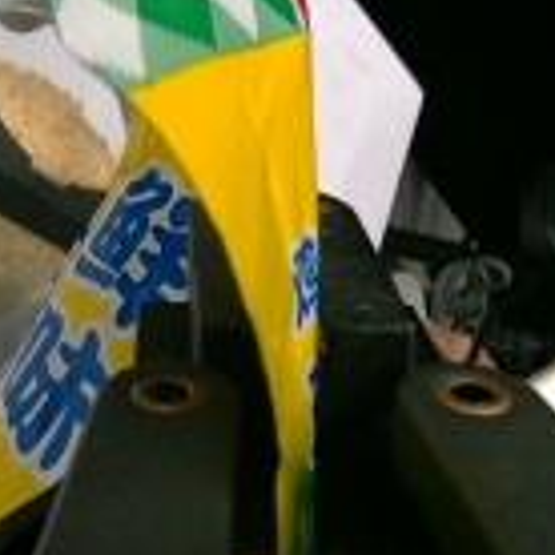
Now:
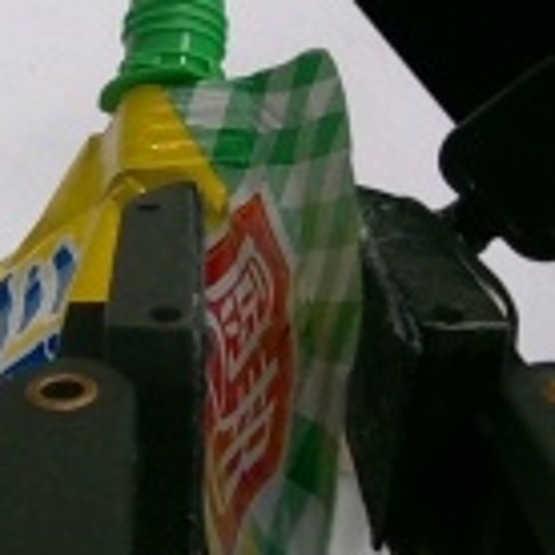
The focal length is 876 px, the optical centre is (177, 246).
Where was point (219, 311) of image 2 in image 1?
moved
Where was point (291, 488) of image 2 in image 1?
moved
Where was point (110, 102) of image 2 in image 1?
moved
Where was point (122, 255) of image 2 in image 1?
on the gripper
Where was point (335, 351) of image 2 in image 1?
moved
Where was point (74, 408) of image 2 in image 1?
on the gripper
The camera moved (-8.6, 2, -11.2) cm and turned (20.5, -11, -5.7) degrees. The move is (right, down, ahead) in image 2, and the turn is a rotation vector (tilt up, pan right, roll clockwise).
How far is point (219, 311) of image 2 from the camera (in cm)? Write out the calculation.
In image 1: it moved, so can't triangulate
Depth by eye: about 9.5 cm
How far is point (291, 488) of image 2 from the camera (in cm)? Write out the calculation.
In image 1: it moved, so can't triangulate
Depth by eye: about 9.3 cm
